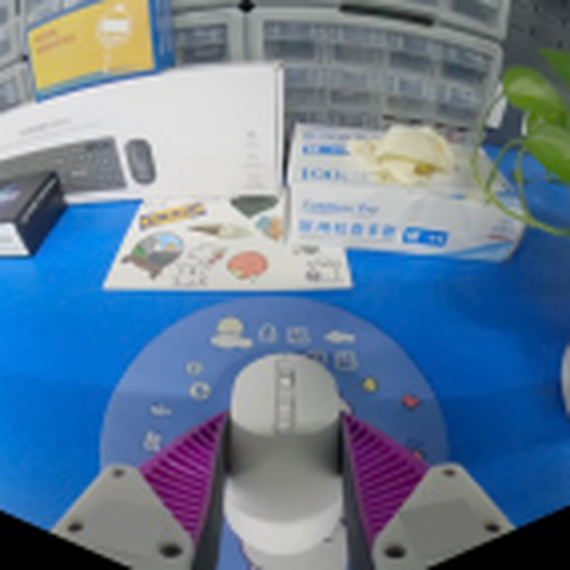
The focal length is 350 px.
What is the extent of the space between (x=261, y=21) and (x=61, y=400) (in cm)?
37.4

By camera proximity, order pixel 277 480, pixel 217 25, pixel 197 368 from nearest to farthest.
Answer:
pixel 277 480
pixel 197 368
pixel 217 25

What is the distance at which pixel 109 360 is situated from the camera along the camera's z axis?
225mm

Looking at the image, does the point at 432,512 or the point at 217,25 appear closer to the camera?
the point at 432,512

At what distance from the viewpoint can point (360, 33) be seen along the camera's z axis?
277 mm

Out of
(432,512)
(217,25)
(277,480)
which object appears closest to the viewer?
(432,512)

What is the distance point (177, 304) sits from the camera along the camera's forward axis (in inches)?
10.26

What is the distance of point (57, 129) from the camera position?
284mm

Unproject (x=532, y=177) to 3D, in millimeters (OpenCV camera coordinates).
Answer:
(406, -175, 443)

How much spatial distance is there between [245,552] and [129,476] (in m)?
0.097

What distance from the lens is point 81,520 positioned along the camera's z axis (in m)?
0.065

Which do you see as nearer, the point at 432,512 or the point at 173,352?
the point at 432,512

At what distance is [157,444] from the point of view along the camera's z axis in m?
0.182

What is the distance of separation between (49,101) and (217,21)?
0.625 ft

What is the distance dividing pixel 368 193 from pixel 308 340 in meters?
0.120

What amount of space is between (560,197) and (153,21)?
23.20 inches

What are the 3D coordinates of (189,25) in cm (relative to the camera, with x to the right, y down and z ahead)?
(-9.5, -26.0, 26.8)

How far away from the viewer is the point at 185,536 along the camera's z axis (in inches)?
2.68

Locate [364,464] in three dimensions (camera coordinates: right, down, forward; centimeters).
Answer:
(2.9, 6.4, 11.1)

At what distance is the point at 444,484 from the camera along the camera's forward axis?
0.085 m

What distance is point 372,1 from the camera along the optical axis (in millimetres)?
248

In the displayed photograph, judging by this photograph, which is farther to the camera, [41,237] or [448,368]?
[41,237]

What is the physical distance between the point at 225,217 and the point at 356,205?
132 mm
